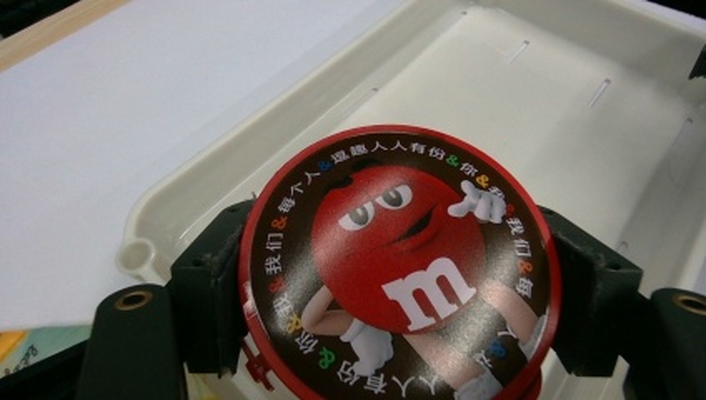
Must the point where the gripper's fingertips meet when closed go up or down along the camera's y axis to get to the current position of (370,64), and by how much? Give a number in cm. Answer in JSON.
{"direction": "up", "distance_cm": 10.0}

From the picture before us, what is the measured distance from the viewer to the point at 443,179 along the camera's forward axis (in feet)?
0.272

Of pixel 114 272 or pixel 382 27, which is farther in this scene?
pixel 382 27

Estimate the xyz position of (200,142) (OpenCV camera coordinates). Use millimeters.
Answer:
(-98, -37, 231)

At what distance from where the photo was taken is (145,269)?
14.9 centimetres

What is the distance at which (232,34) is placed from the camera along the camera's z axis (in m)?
0.287

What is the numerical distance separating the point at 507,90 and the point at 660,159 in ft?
0.337

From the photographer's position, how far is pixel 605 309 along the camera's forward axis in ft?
0.229

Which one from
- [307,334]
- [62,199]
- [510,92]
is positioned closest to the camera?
[307,334]

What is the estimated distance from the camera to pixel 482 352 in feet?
0.223

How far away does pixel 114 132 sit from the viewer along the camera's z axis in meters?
0.235

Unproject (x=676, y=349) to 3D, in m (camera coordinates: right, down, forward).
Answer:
(0.049, 0.022, 0.054)

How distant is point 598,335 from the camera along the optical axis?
71 mm

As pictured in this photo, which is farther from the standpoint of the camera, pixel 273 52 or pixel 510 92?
pixel 273 52

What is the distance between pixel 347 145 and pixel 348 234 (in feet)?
0.071

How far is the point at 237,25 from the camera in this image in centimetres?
29.3

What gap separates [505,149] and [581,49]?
12.0 cm

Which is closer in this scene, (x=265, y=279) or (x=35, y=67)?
(x=265, y=279)

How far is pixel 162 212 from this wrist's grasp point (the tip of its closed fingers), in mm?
119

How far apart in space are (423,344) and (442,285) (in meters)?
0.012

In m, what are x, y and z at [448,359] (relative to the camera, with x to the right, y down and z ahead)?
(0.018, 0.030, 0.067)

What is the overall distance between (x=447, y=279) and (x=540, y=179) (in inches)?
6.88

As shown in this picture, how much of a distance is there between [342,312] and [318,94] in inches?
6.89

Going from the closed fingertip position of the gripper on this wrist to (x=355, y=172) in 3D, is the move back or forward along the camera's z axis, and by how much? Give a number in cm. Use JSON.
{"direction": "back", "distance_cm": 3.1}

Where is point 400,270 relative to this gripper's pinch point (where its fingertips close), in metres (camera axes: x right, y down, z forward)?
(0.000, 0.007, -0.040)

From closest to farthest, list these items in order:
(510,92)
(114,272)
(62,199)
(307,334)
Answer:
(307,334) < (114,272) < (62,199) < (510,92)

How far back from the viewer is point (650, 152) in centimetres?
22.8
